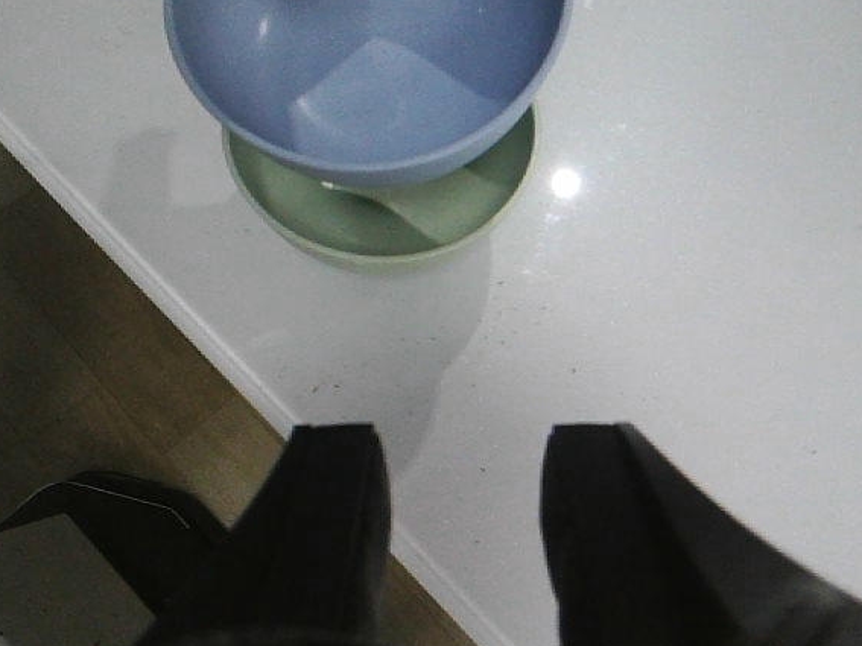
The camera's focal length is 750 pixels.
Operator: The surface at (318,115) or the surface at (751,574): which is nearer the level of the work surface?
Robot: the surface at (318,115)
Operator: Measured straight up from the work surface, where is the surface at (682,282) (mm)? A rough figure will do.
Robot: 0 mm
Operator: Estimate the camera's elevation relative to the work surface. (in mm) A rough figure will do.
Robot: 326 mm
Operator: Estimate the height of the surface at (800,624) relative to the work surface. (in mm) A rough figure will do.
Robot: 250 mm
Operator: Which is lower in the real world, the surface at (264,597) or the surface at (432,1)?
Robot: the surface at (432,1)
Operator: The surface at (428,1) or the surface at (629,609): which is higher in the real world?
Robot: the surface at (629,609)
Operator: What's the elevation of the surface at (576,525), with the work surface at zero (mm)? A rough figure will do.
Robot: 229 mm
